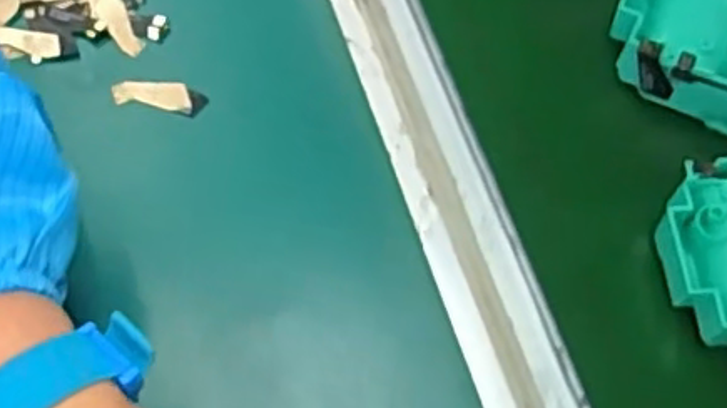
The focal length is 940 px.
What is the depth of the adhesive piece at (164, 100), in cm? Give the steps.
Edges: (111, 85), (207, 103)
Physical span ~ 4.6 cm
Apparent span = sqrt((207 - 111)**2 + (103 - 85)**2) = 98 px
Distance = focal length * physical span / apparent span = 940 * 4.6 / 98 = 44.1 cm
